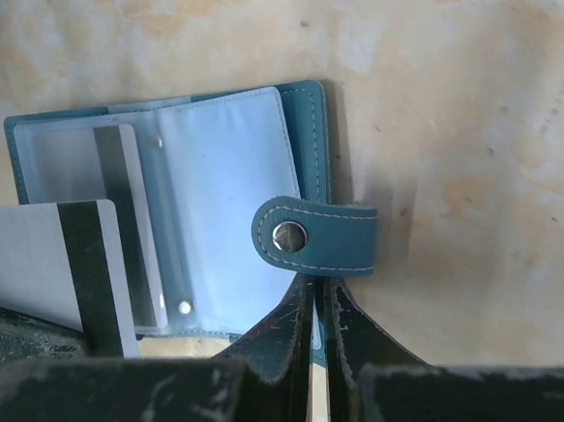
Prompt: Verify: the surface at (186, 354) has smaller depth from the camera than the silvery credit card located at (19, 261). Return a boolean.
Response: False

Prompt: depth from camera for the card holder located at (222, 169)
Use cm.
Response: 15.7 cm.

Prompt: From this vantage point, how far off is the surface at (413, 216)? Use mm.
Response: 130 mm.

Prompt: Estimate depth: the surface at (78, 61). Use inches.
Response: 7.8 in.

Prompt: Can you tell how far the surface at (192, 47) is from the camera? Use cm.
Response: 16.1 cm.

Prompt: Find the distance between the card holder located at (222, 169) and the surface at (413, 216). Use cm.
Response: 7.1 cm.

